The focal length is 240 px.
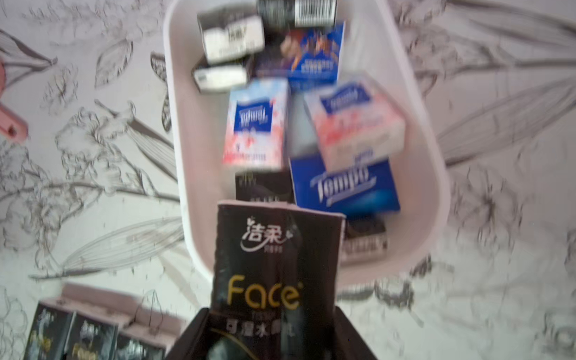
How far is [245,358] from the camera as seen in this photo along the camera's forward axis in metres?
0.074

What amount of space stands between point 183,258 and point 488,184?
0.264m

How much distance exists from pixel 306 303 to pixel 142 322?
21.0 centimetres

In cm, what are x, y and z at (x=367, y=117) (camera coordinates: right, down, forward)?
(5.1, -3.8, 16.0)

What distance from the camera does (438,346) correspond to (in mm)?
181

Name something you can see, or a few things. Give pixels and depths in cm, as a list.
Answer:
- pocket tissues (344,187): 18.0 cm
- storage box (423,132): 15.4 cm

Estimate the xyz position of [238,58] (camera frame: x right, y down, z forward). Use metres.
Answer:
(-0.041, -0.093, 0.195)

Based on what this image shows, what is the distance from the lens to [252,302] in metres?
0.077

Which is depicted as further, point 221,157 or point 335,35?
point 221,157

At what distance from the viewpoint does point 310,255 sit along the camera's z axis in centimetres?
8.2

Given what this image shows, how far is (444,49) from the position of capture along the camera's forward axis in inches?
8.89

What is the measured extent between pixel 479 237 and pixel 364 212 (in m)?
0.094

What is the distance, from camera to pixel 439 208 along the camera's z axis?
0.467ft

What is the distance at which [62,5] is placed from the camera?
0.305 m

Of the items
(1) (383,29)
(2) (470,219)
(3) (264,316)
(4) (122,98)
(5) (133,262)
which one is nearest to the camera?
(3) (264,316)

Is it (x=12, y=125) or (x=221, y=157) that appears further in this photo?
(x=12, y=125)

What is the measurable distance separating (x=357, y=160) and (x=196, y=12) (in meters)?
0.184

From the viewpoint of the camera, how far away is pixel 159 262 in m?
0.218
